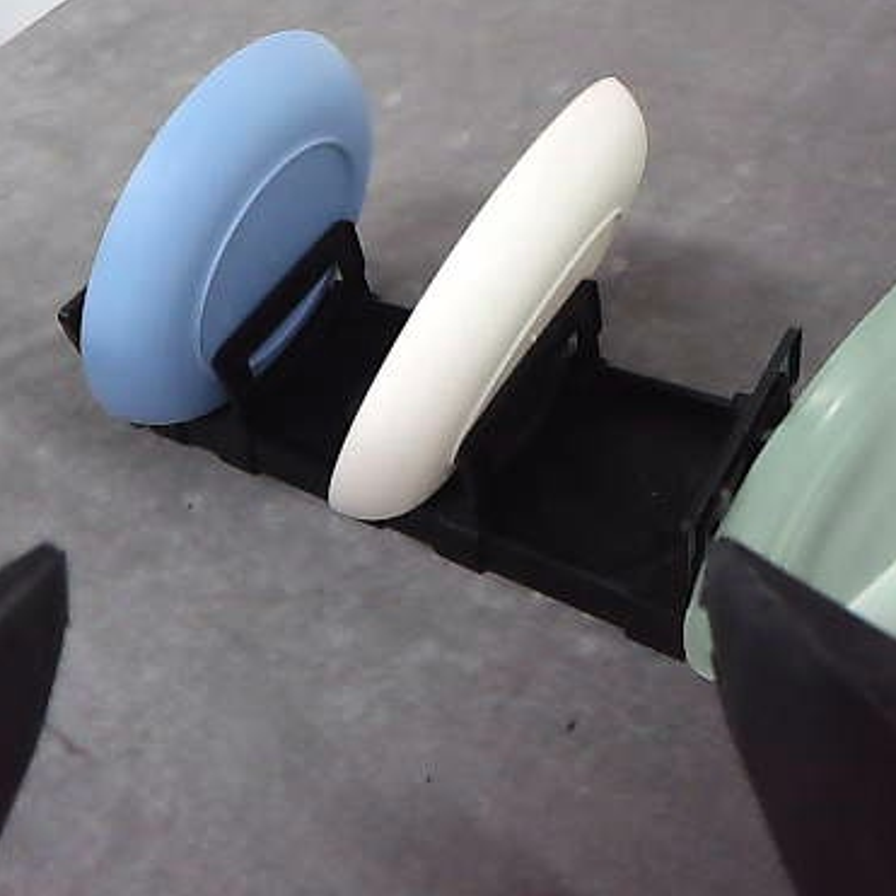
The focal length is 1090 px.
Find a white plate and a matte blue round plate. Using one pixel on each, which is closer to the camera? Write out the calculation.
White plate: at (537, 240), depth ≈ 32.7 cm
Matte blue round plate: at (257, 163), depth ≈ 44.4 cm
Compare the depths: 32.7 < 44.4
Closer: white plate
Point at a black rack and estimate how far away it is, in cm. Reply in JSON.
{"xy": [595, 476], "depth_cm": 47.2}
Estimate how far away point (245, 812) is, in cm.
41.0
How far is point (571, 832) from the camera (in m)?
0.377
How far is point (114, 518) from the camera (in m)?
0.535
